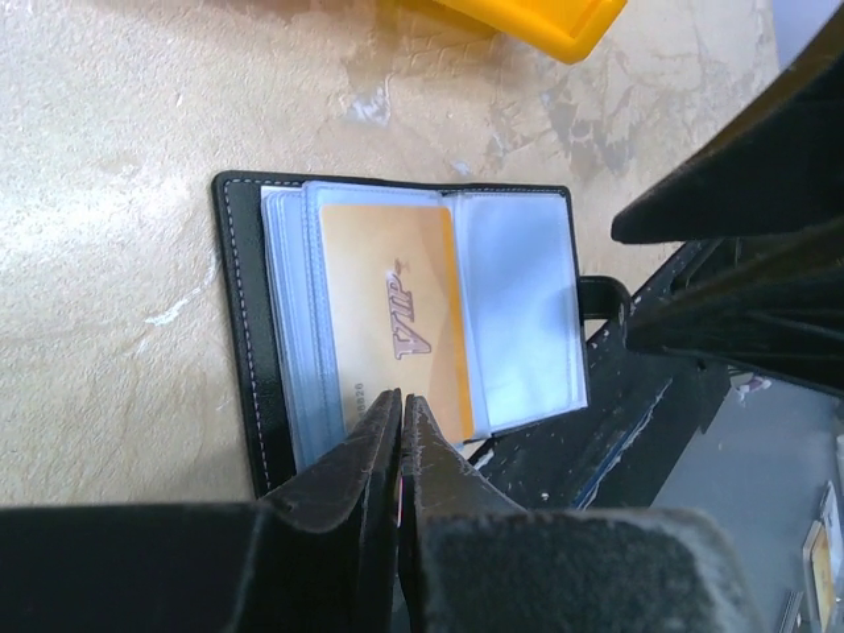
<question>Imagine wiping the image blank with a sideways stroke beginning at the left border. Does the yellow bin at pixel (563, 27) vanish ahead of the centre point?</question>
<answer>no</answer>
<question>To centre the yellow bin at pixel (563, 27) by trimming the frame, which side should I trim, right or left?</question>
<answer>left</answer>
